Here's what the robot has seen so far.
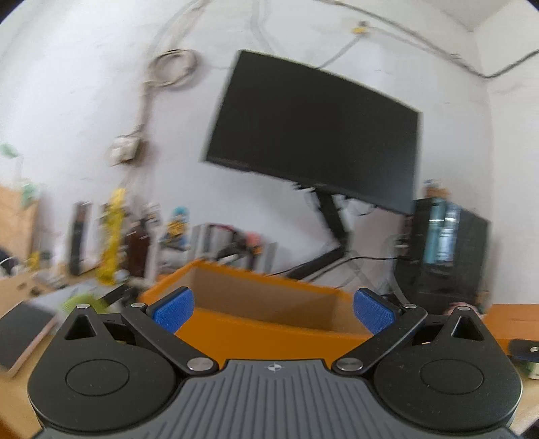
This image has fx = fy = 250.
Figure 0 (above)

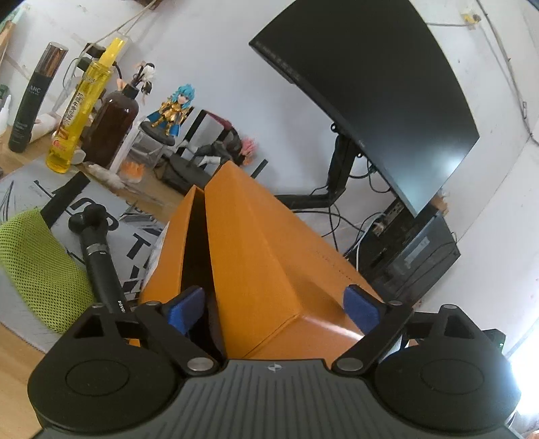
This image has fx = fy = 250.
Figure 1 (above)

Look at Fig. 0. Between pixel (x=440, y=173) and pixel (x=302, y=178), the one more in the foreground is pixel (x=302, y=178).
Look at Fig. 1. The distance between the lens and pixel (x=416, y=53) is 15 inches.
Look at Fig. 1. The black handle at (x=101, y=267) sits 8 inches from the camera.
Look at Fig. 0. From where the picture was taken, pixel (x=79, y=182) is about 31 inches away.
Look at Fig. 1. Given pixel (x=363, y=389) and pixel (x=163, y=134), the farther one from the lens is pixel (x=163, y=134).
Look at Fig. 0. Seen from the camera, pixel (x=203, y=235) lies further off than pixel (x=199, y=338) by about 25 inches.
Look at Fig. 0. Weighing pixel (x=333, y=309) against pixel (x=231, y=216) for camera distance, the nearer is pixel (x=333, y=309).
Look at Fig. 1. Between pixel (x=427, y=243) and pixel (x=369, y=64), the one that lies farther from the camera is pixel (x=427, y=243).
